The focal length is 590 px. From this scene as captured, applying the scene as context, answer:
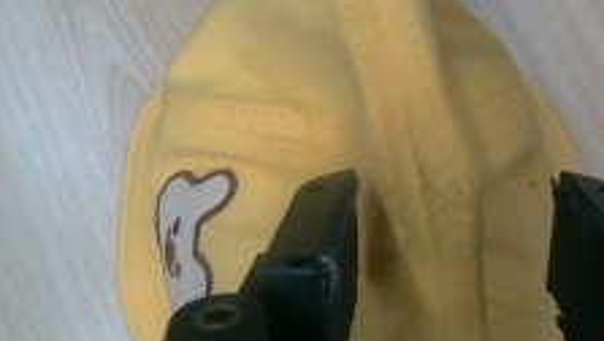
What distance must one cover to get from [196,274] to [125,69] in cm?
12.4

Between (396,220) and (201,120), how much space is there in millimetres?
85

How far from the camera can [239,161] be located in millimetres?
155

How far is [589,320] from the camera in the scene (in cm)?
7.9

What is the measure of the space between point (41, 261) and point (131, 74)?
7.9cm

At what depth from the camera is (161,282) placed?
0.694 ft

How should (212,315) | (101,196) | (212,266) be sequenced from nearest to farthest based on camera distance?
(212,315) < (212,266) < (101,196)

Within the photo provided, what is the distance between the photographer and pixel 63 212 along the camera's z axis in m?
0.24

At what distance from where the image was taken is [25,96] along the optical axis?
248 mm

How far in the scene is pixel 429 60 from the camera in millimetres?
92

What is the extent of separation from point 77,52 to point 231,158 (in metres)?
0.12

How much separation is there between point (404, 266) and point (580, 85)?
0.19 meters

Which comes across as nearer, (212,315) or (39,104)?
(212,315)

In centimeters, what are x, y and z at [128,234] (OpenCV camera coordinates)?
(-6.3, 2.4, 23.3)

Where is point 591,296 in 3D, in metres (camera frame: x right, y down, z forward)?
(0.041, 0.018, 0.078)

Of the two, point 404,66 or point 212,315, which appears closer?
point 212,315

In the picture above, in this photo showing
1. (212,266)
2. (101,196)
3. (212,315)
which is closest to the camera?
(212,315)

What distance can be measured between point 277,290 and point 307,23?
6.6cm

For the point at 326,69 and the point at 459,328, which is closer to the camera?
the point at 459,328

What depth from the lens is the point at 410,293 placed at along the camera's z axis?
9.1 centimetres

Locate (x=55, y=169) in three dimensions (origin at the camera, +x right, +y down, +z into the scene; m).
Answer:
(-0.092, 0.000, 0.243)

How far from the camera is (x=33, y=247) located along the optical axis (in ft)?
0.78

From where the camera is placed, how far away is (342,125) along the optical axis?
4.79 inches
